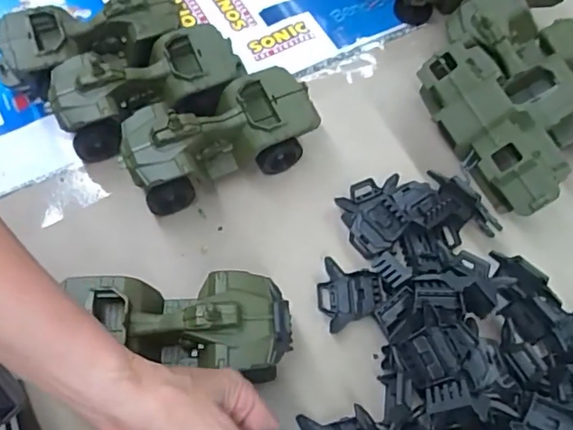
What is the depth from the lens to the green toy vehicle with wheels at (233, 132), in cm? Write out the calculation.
Edges: (128, 171), (311, 101)
Actual size parallel to the image plane ≈ 18.9 cm
Size in the image = √((311 - 128)² + (171 - 101)²) = 196 px
Focal length ≈ 560 px
Distance = focal length · actual size / size in the image = 560 · 18.9 / 196 = 54.0 cm
